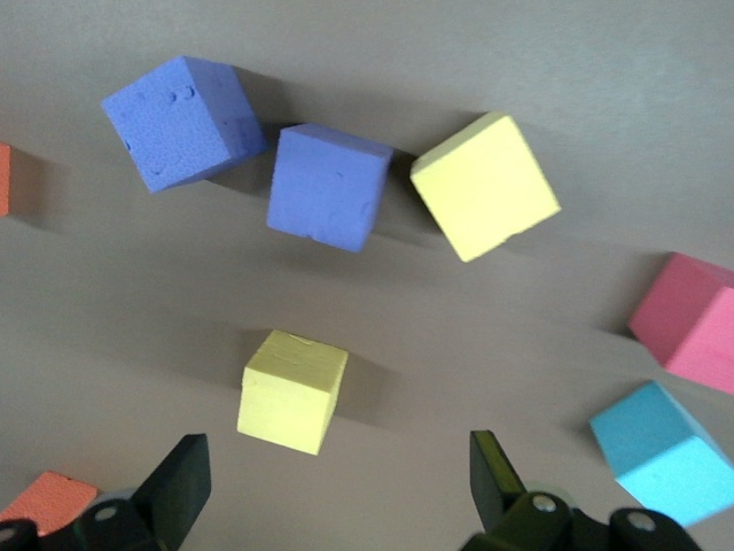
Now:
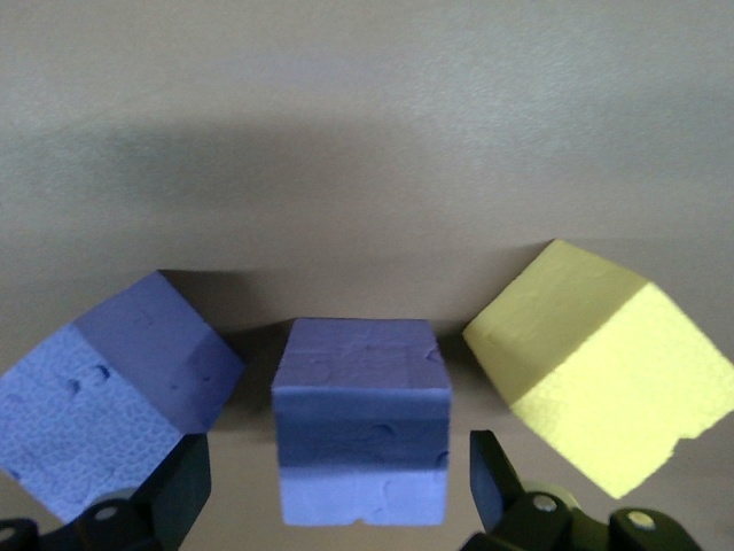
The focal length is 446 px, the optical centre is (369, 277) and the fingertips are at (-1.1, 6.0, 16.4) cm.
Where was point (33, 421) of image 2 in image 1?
[146, 113]
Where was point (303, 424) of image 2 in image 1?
[292, 158]
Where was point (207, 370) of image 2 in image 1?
[245, 131]
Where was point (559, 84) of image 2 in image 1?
out of view
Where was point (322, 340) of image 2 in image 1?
[321, 131]
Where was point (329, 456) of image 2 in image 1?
[302, 184]
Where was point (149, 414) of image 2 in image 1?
[210, 126]
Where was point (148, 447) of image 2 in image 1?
[204, 147]
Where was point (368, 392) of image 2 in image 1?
[334, 148]
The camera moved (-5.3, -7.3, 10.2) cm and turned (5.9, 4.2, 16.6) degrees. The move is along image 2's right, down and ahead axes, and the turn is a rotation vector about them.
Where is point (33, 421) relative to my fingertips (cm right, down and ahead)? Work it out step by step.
Same point in image 1: (146, 113)
Lens distortion: small
Without the rotation = (146, 113) rotated by (-5.9, -4.2, -16.6) degrees = (78, 232)
Shift in y = 232 - 421 = -189 px
Pixels from centre = 232 - 277 = -45 px
Depth = (focal length · move down - pixels from centre · move ahead) / shift = (446 · (-7.3) - (-45) · 10.2) / (-189) = (-3255.8 - (-459)) / (-189) = -2796.8 / (-189) = 14.8 cm
Right of the camera ≈ -11.3 cm
Down from the camera ≈ 4.9 cm
From the fingertips = (right, down, depth) - fingertips = (-11.3, 4.9, 14.8) - (-1.1, 6.0, 16.4) = (-10.2, -1.1, -1.6) cm
Between the fingers? no
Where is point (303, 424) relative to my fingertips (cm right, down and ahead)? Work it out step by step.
Same point in image 1: (292, 158)
Lens distortion: small
Without the rotation = (292, 158) rotated by (-5.9, -4.2, -16.6) degrees = (236, 235)
Shift in y = 235 - 424 = -189 px
Pixels from centre = 235 - 277 = -42 px
Depth = (focal length · move down - pixels from centre · move ahead) / shift = (446 · (-7.3) - (-42) · 10.2) / (-189) = (-3255.8 - (-428.4)) / (-189) = -2827.4 / (-189) = 15.0 cm
Right of the camera = (x - centre x) · depth / focal length = (303 - 369) · 15.0 / 446 = -2.2 cm
Down from the camera = (y - centre y) · depth / focal length = (424 - 277) · 15.0 / 446 = 4.9 cm
From the fingertips = (right, down, depth) - fingertips = (-2.2, 4.9, 15.0) - (-1.1, 6.0, 16.4) = (-1.1, -1.1, -1.4) cm
Between the fingers? maybe
